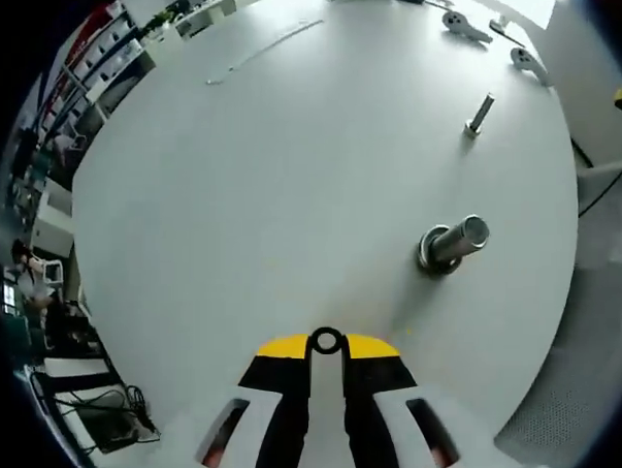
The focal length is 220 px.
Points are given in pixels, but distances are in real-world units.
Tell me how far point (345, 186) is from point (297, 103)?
0.425 feet

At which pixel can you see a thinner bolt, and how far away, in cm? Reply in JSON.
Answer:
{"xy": [480, 114], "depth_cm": 14.0}

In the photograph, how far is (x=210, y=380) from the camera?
0.530ft

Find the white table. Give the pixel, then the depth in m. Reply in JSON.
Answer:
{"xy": [288, 173], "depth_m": 0.202}

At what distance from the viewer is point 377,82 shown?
221mm

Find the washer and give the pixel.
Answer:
(326,342)

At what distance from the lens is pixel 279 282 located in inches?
6.92

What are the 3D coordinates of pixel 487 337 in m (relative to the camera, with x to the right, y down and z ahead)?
(0.152, 0.090, 0.128)

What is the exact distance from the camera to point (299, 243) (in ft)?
0.595

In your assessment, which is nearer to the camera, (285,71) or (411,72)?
(411,72)

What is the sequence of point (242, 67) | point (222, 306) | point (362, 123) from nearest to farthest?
point (222, 306) < point (362, 123) < point (242, 67)

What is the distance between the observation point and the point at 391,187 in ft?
0.589

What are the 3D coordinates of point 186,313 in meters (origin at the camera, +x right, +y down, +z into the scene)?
(-0.127, 0.078, 0.184)

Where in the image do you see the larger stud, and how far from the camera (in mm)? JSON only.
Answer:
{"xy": [454, 243], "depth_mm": 108}

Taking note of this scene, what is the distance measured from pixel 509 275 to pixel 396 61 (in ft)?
1.035

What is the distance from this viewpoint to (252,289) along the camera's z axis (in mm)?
178

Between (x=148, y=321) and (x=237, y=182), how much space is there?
197mm

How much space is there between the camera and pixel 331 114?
21.4cm

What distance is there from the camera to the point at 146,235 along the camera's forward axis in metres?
0.222

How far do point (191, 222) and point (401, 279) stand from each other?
21.1 cm

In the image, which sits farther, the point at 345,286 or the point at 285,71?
the point at 285,71
